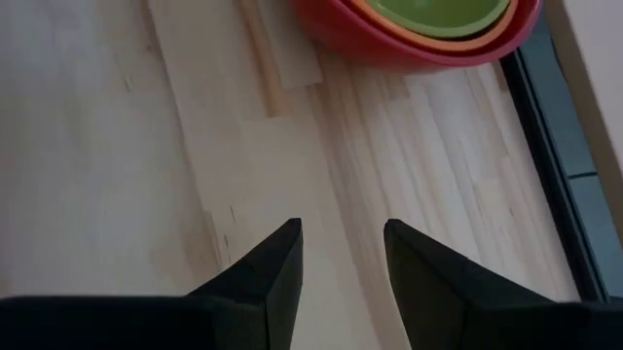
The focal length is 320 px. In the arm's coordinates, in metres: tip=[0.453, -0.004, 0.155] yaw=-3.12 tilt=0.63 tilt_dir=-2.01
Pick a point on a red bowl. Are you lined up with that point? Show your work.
Red bowl: pixel (336, 25)
Where the gripper would land if lowered straight down: (263, 234)
Error right in the image ≈ 0.032 m
Error up in the image ≈ 0.143 m
Image right, in the arm's axes = (cos(yaw), sin(yaw)) = (cos(-3.12), sin(-3.12)) = (-1.000, -0.022)
Image up, in the arm's axes = (-sin(yaw), cos(yaw)) = (0.022, -1.000)
Move = error right × image right + error up × image up = 0.032 × (-1.000, -0.022) + 0.143 × (0.022, -1.000) = (-0.029, -0.144) m
Goal = tip + move = (0.453, -0.004) + (-0.029, -0.144) = (0.424, -0.148) m
Length of the move = √((-0.029)² + (-0.144)²) = 0.147 m
Lined up (within 0.02 m)? 0.147 ≥ 0.02, so no
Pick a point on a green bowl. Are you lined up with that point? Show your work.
Green bowl: pixel (440, 18)
Where the gripper would land if lowered straight down: (263, 234)
Error right in the image ≈ 0.139 m
Error up in the image ≈ 0.188 m
Image right, in the arm's axes = (cos(yaw), sin(yaw)) = (cos(-3.12), sin(-3.12)) = (-1.000, -0.022)
Image up, in the arm's axes = (-sin(yaw), cos(yaw)) = (0.022, -1.000)
Move = error right × image right + error up × image up = 0.139 × (-1.000, -0.022) + 0.188 × (0.022, -1.000) = (-0.135, -0.191) m
Goal = tip + move = (0.453, -0.004) + (-0.135, -0.191) = (0.318, -0.195) m
Length of the move = √((-0.135)² + (-0.191)²) = 0.234 m
Lined up (within 0.02 m)? 0.234 ≥ 0.02, so no
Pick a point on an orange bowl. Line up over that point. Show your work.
Orange bowl: pixel (440, 45)
Where the gripper would land if lowered straight down: (263, 234)
Error right in the image ≈ 0.109 m
Error up in the image ≈ 0.137 m
Image right, in the arm's axes = (cos(yaw), sin(yaw)) = (cos(-3.12), sin(-3.12)) = (-1.000, -0.022)
Image up, in the arm's axes = (-sin(yaw), cos(yaw)) = (0.022, -1.000)
Move = error right × image right + error up × image up = 0.109 × (-1.000, -0.022) + 0.137 × (0.022, -1.000) = (-0.106, -0.139) m
Goal = tip + move = (0.453, -0.004) + (-0.106, -0.139) = (0.347, -0.143) m
Length of the move = √((-0.106)² + (-0.139)²) = 0.175 m
Lined up already (within 0.02 m)? 0.175 ≥ 0.02, so no
